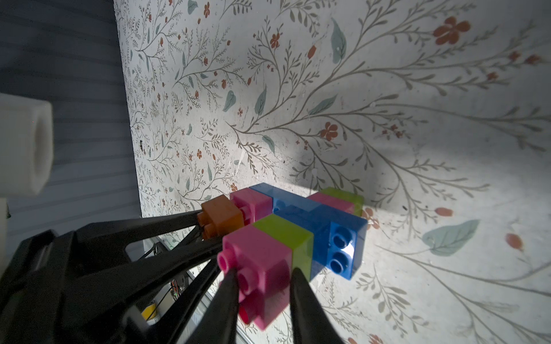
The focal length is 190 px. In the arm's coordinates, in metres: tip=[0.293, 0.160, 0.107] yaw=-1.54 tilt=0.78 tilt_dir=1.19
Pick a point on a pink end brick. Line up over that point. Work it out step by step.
Pink end brick: at (320, 197)
Spot straight below the gripper: (268, 278)
Gap right in the image ≈ -0.012 m, ignoring height (the point only appears right of the landing spot because of the viewpoint)
Gap up in the image ≈ 0.017 m
Image right, in the arm's axes = (cos(yaw), sin(yaw)) = (cos(-1.54), sin(-1.54)) = (0.031, -1.000)
Image up, in the arm's axes = (-sin(yaw), cos(yaw)) = (1.000, 0.031)
Move = gap right * image right + gap up * image up = -0.012 * (0.031, -1.000) + 0.017 * (1.000, 0.031) = (0.017, 0.013) m
Goal = tip + move = (0.293, 0.160) + (0.017, 0.013) = (0.310, 0.173) m
Distance to move = sqrt(0.017^2 + 0.013^2) = 0.021 m
Lined up before the move (within 0.02 m)? 0.021 >= 0.02, so no
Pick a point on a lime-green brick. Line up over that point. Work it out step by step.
Lime-green brick: at (347, 196)
Spot straight below the gripper: (268, 278)
Gap right in the image ≈ 0.003 m
Gap up in the image ≈ 0.017 m
Image right, in the arm's axes = (cos(yaw), sin(yaw)) = (cos(-1.54), sin(-1.54)) = (0.031, -1.000)
Image up, in the arm's axes = (-sin(yaw), cos(yaw)) = (1.000, 0.031)
Move = gap right * image right + gap up * image up = 0.003 * (0.031, -1.000) + 0.017 * (1.000, 0.031) = (0.017, -0.002) m
Goal = tip + move = (0.293, 0.160) + (0.017, -0.002) = (0.310, 0.158) m
Distance to move = sqrt(0.017^2 + (-0.002)^2) = 0.017 m
Lined up before the move (within 0.02 m)? 0.017 < 0.02, so yes
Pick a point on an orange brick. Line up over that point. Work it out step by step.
Orange brick: at (221, 216)
Spot straight below the gripper: (268, 278)
Gap right in the image ≈ -0.050 m
Gap up in the image ≈ 0.013 m
Image right, in the arm's axes = (cos(yaw), sin(yaw)) = (cos(-1.54), sin(-1.54)) = (0.031, -1.000)
Image up, in the arm's axes = (-sin(yaw), cos(yaw)) = (1.000, 0.031)
Move = gap right * image right + gap up * image up = -0.050 * (0.031, -1.000) + 0.013 * (1.000, 0.031) = (0.011, 0.050) m
Goal = tip + move = (0.293, 0.160) + (0.011, 0.050) = (0.304, 0.210) m
Distance to move = sqrt(0.011^2 + 0.050^2) = 0.051 m
Lined up before the move (within 0.02 m)? 0.051 >= 0.02, so no
